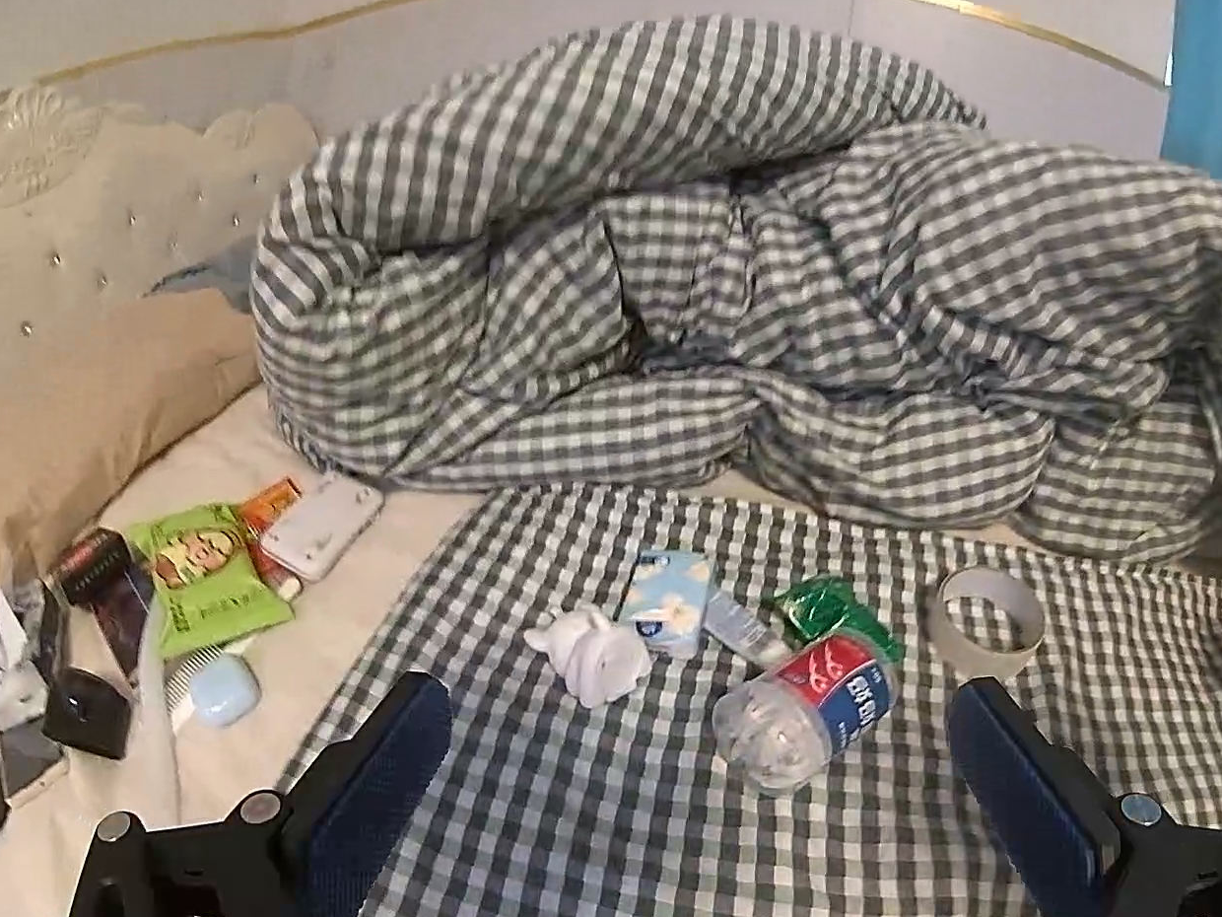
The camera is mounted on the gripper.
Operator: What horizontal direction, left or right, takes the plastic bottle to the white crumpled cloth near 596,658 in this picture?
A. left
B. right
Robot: A
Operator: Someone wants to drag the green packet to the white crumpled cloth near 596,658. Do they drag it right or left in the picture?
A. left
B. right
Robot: A
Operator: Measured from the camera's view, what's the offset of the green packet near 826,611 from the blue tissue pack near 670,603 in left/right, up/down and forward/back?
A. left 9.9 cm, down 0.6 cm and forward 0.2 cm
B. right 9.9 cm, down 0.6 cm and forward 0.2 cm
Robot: B
